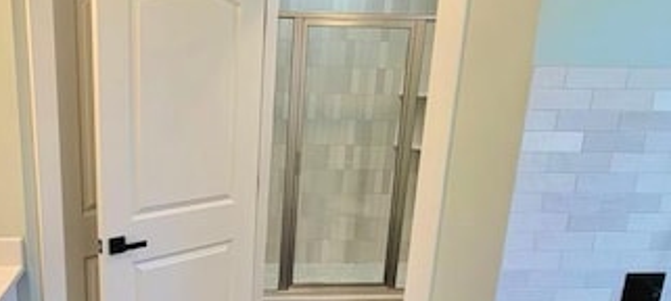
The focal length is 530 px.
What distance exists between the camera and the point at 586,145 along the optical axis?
179 centimetres

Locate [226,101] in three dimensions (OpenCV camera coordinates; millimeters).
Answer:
(-446, -197, 2120)

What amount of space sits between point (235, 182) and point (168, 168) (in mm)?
361

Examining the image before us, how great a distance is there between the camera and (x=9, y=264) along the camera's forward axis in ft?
5.24

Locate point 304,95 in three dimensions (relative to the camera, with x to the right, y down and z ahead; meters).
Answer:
(-0.22, -0.34, 3.39)

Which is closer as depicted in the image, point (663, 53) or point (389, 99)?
point (663, 53)

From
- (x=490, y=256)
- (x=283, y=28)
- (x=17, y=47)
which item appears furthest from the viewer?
(x=283, y=28)

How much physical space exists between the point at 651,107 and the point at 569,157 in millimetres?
260

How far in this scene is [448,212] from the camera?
1.87 metres

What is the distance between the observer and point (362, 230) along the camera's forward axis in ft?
12.1

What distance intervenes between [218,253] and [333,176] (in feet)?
4.78

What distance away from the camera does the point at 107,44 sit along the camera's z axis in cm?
168

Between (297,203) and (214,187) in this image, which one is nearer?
(214,187)

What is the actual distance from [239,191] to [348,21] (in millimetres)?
1557

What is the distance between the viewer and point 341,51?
346 centimetres

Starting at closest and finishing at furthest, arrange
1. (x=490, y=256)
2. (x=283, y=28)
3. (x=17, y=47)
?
(x=17, y=47) < (x=490, y=256) < (x=283, y=28)

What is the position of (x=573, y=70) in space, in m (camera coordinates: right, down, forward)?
(0.63, -0.22, 1.72)

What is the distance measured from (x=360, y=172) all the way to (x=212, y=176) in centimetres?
164

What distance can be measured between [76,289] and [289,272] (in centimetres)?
178

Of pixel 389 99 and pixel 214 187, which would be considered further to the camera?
pixel 389 99

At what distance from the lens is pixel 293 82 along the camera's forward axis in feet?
11.0

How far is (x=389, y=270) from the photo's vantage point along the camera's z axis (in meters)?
3.72

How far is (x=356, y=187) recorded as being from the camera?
363 centimetres
